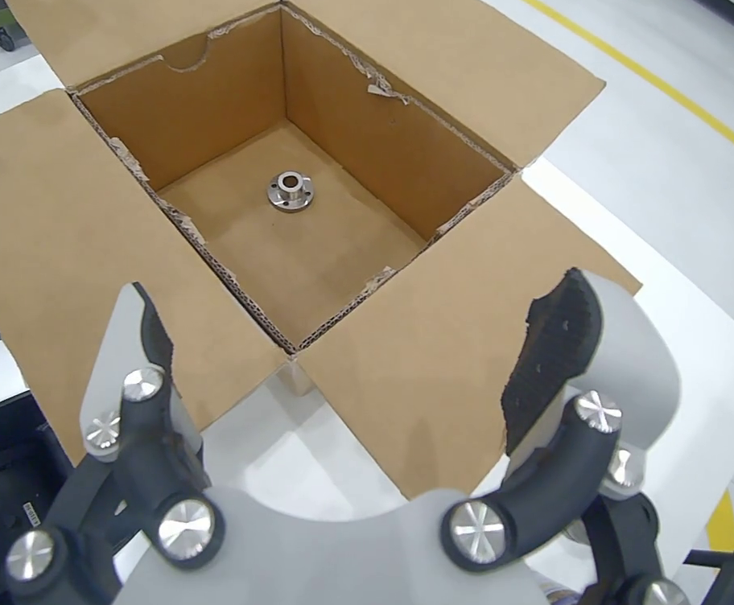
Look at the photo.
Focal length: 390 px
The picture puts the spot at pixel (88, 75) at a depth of 30 centimetres.
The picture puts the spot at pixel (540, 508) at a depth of 7 centimetres.
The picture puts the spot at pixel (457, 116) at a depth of 32 centimetres.
